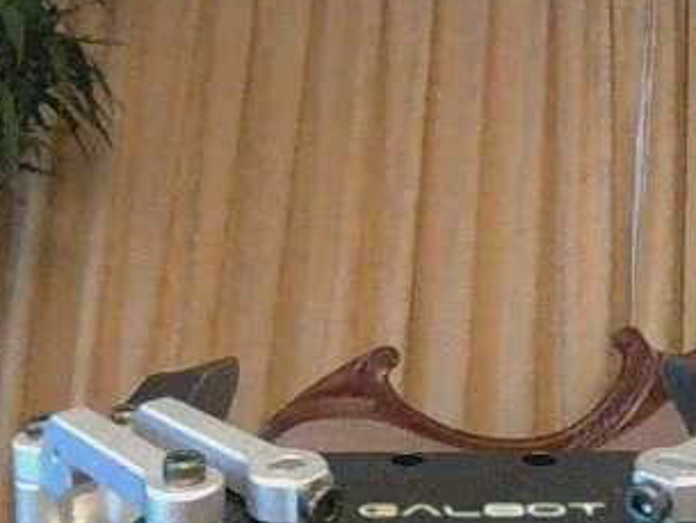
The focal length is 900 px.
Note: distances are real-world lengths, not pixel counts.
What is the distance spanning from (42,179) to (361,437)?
48.58 inches

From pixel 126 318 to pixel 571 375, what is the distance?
1.259 meters

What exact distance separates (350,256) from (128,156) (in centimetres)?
69.9

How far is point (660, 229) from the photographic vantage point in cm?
252.6

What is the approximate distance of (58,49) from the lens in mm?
1959

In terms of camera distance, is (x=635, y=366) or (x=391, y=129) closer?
(x=635, y=366)

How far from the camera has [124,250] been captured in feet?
8.529

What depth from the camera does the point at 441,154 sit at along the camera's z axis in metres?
2.570

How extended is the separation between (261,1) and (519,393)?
4.466 ft

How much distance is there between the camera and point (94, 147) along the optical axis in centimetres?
258.4

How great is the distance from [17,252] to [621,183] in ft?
5.673

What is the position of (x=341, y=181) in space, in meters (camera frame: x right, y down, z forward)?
(-0.017, -0.232, 2.577)

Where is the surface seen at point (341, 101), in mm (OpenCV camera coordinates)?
(-19, -466, 2589)

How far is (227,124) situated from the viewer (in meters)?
2.600

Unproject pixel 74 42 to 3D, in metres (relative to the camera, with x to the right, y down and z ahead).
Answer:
(-0.615, -0.494, 2.019)

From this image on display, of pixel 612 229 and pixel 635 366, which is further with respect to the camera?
pixel 612 229

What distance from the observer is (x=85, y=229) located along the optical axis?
102.29 inches

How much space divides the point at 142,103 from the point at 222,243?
469 mm

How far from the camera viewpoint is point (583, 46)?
256.7cm

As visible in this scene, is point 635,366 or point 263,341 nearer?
point 635,366

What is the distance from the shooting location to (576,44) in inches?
101.10
